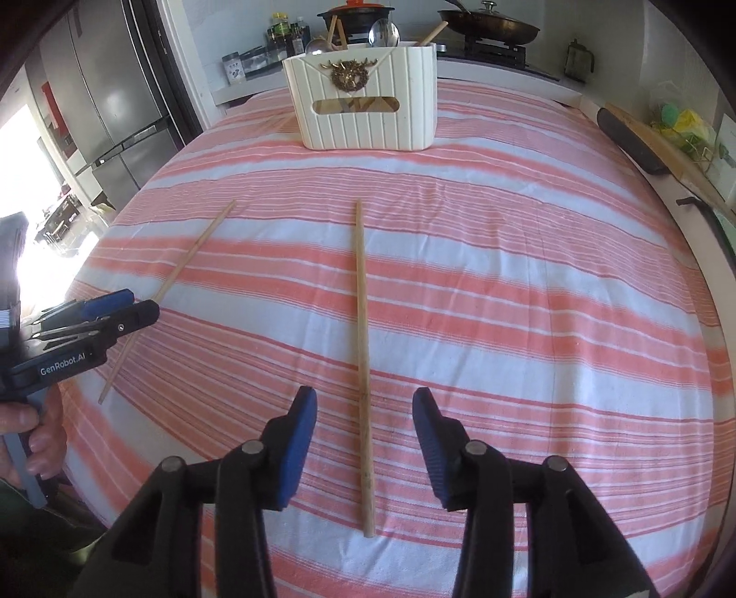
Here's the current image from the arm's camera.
Please tell me whether the spot at pixel column 202, row 102 or the spot at pixel column 250, row 198 is farther from the camera. Reply in plain English.

The spot at pixel column 202, row 102 is farther.

Please tell me whether the spot at pixel column 237, row 111 or the spot at pixel column 370, row 509 is farther from the camera. Reply in plain English.

The spot at pixel column 237, row 111 is farther.

Find the depth of the spot at pixel column 356, row 310. Reply in plain English.

The spot at pixel column 356, row 310 sits about 17.2cm away.

What's the distance between the spot at pixel column 356, row 310 and the spot at pixel column 202, row 102? Reply in plain English.

It comes to 88.1cm.

Checking: how far is the spot at pixel column 447, row 310 from my camera right now? Reply in plain English.

Estimated at 16.6cm.

distance from camera to the spot at pixel column 277, row 298? Reply in plain English.

18.3cm, roughly.

